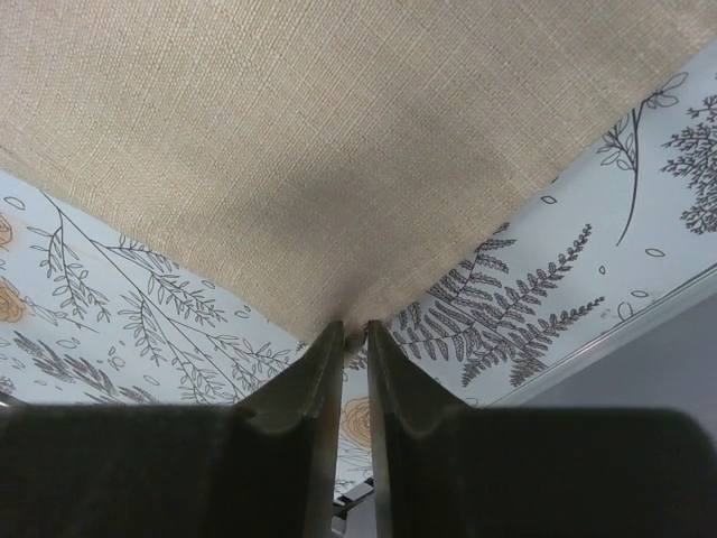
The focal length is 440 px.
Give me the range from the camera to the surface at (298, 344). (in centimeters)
Around 17.4 cm.
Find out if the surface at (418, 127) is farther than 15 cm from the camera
No.
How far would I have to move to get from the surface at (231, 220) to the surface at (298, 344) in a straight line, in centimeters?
Around 5.8 cm.
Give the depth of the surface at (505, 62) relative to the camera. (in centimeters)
Around 10.6 cm.
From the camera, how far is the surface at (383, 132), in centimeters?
Around 12.0 cm.
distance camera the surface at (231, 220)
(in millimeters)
Around 143 mm.
